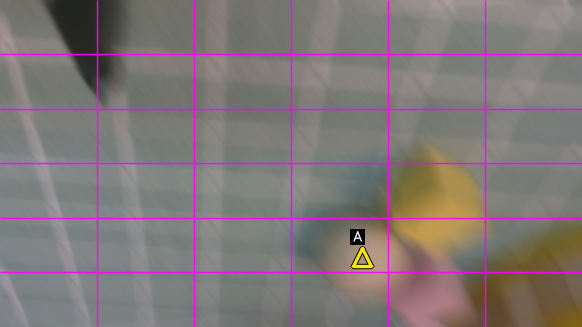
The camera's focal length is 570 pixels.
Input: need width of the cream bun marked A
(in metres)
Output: 0.052
